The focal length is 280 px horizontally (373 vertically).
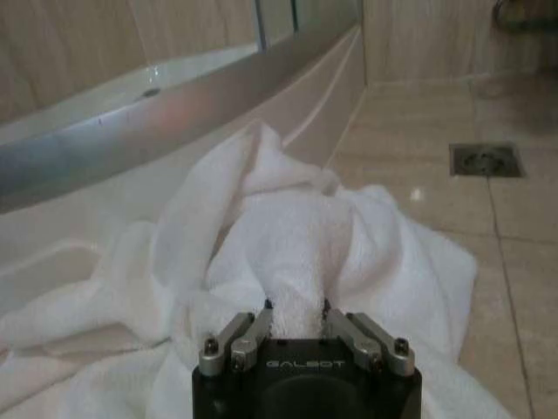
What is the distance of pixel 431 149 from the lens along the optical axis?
0.553 meters

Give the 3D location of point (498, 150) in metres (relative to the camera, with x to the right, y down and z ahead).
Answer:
(0.392, -0.083, 0.502)

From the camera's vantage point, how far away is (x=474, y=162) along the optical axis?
1.619 ft

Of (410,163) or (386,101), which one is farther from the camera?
(386,101)

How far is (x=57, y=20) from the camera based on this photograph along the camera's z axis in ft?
3.015

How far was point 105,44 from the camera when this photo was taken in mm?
1056

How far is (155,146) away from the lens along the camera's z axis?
0.383m

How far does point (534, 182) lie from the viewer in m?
0.425

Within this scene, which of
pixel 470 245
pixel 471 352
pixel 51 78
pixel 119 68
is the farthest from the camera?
pixel 119 68

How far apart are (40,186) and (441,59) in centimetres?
89.3

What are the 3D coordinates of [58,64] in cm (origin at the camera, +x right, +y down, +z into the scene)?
(-71.8, -36.2, 91.9)

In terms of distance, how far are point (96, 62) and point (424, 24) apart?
109.1cm

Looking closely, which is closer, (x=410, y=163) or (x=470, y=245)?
(x=470, y=245)

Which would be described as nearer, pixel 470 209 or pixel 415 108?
pixel 470 209

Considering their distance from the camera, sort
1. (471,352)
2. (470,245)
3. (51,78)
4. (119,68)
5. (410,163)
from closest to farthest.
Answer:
(471,352)
(470,245)
(410,163)
(51,78)
(119,68)

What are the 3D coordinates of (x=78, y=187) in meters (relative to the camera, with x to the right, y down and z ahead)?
(-0.265, -0.025, 0.373)

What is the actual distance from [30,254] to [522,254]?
2.082 feet

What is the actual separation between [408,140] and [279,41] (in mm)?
315

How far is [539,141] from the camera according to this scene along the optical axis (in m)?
0.494

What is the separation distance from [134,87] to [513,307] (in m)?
1.175

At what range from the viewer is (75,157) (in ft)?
1.189

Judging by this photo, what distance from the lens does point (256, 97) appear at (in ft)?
1.439

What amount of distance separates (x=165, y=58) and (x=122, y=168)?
89.5 centimetres
